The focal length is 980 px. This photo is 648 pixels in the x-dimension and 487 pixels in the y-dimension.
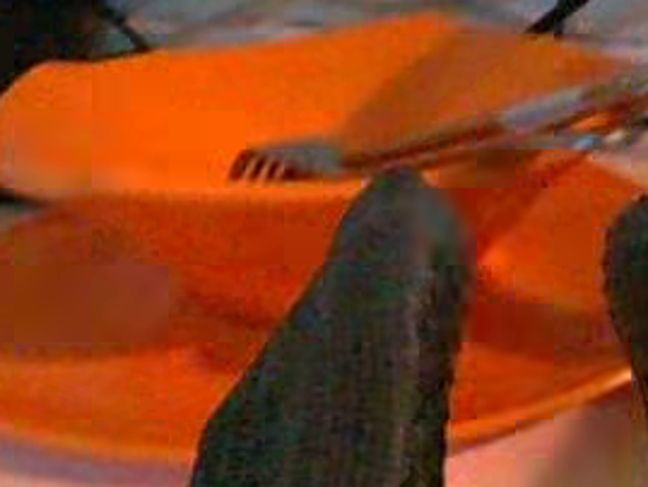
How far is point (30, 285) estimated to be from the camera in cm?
30.3

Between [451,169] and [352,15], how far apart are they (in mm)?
263

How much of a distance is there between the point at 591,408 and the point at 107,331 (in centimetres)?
13.3

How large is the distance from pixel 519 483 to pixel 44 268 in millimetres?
169

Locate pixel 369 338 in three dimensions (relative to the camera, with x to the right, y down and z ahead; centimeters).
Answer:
(0.4, 0.7, 7.4)

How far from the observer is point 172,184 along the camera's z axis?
20.7cm

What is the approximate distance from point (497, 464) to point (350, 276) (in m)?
0.142

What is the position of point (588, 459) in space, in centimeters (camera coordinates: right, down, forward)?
(5.8, 4.7, 21.1)

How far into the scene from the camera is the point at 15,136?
28.2cm

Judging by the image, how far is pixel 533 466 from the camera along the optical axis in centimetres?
21.1

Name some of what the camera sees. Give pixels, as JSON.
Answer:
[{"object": "fork", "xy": [432, 138]}]

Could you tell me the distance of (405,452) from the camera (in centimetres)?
6.7

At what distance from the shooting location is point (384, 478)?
0.212 feet

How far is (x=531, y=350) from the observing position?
0.806 ft

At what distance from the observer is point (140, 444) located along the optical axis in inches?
8.45
